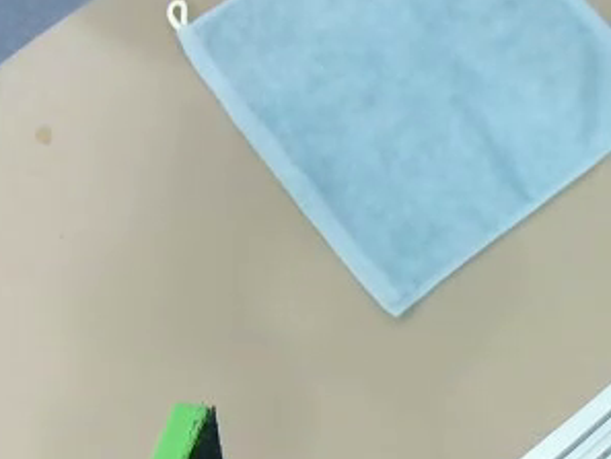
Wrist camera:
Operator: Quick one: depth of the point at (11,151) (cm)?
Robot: around 70.1 centimeters
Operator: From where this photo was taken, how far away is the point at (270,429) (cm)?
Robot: around 62.1 centimeters
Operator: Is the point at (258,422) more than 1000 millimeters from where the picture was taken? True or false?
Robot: false
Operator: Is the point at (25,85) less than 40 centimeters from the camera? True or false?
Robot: false
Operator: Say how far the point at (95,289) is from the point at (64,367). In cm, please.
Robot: around 7.6 centimeters
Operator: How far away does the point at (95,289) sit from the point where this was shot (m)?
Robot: around 0.661 meters
